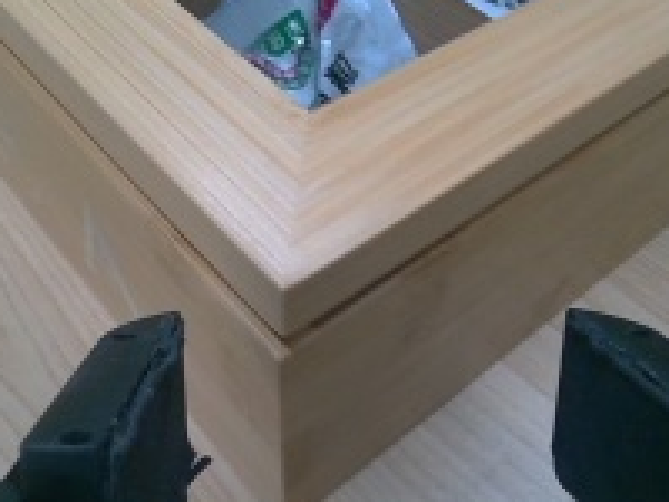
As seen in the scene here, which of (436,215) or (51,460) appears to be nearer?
(51,460)

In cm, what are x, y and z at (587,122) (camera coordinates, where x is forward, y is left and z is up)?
(12.6, -4.2, 2.1)

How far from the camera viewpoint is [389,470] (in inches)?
6.64

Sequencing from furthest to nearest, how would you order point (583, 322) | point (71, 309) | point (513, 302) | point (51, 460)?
1. point (71, 309)
2. point (513, 302)
3. point (583, 322)
4. point (51, 460)

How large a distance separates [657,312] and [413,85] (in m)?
0.120

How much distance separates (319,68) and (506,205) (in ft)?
0.183

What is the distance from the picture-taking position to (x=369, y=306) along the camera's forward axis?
0.112 meters

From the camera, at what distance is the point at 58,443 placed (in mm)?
65

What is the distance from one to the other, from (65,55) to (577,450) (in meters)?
0.100

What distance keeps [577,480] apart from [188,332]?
0.073 metres

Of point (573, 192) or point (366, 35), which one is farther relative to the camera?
point (366, 35)

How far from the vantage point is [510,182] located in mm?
120

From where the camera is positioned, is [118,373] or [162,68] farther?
[162,68]

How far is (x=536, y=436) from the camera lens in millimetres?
176

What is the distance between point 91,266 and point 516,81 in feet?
0.362

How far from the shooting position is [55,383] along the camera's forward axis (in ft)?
0.588

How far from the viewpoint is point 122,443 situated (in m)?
0.068

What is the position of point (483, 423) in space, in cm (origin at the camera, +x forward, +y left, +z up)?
(17.7, -3.7, -4.3)

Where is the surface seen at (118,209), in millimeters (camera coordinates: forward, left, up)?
(131, 39, 7)

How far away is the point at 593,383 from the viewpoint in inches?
3.64

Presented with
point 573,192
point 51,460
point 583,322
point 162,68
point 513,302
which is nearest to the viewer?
point 51,460

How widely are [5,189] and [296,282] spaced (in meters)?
0.158

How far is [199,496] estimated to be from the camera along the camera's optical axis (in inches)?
6.38
